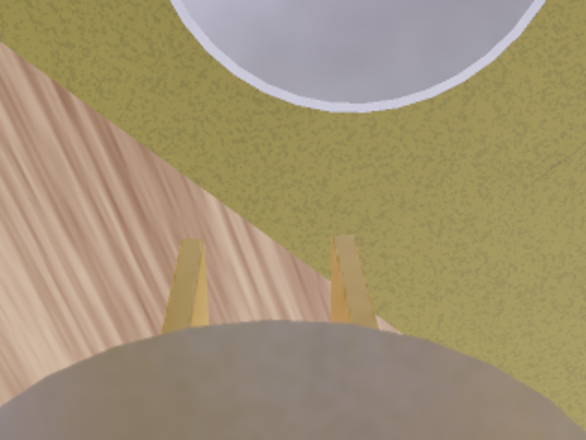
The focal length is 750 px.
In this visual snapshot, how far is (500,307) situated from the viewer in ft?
1.055

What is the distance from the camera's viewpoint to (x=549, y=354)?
0.333m

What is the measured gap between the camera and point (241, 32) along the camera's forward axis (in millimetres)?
240

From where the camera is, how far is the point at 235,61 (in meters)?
0.230

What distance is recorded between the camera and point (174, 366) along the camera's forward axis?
53 millimetres

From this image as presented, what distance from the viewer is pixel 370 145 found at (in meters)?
0.286

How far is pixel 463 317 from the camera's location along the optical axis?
1.059 ft

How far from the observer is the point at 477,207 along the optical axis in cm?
30.0

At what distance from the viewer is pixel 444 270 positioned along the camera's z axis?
1.024ft

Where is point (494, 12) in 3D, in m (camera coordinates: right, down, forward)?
(0.064, -0.066, 0.237)
